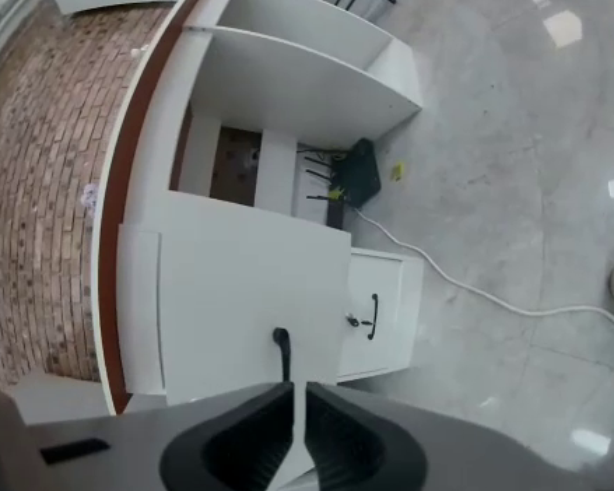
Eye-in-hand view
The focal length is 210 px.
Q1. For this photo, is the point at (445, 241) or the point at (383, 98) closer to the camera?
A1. the point at (445, 241)

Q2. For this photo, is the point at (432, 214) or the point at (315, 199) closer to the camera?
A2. the point at (432, 214)

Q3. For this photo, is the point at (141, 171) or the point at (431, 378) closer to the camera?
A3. the point at (141, 171)

